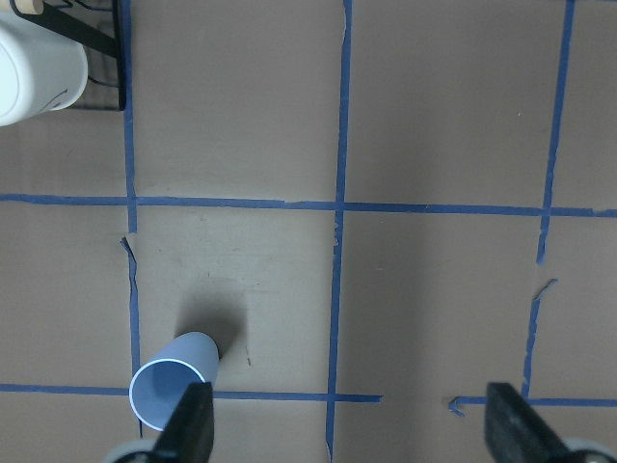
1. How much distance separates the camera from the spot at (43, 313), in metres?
Approximately 0.540 metres.
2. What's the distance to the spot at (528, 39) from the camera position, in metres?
Approximately 0.492 metres.
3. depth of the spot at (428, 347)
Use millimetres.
Approximately 548 millimetres.
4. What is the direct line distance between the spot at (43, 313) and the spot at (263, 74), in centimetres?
Approximately 38.8 centimetres.
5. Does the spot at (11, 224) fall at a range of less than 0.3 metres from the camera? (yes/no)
No.
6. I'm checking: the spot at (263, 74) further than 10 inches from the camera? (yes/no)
Yes.
